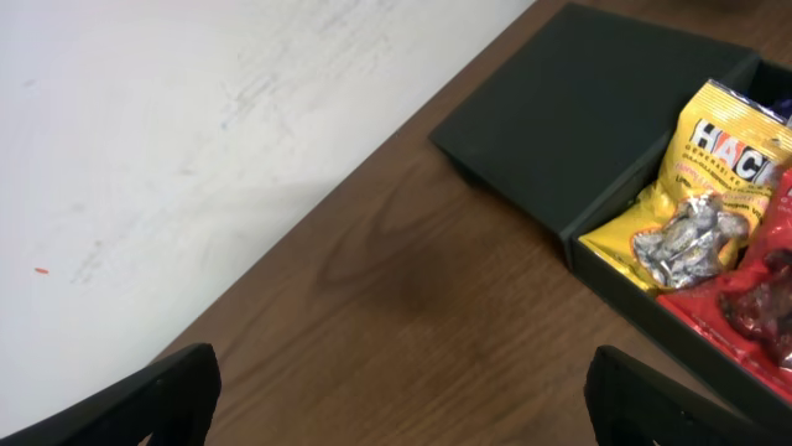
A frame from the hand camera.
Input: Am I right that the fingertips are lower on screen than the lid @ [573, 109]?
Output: Yes
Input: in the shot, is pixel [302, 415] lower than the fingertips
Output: Yes
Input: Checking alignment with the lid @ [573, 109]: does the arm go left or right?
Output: Right
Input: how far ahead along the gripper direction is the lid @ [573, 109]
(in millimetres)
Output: Around 275 mm
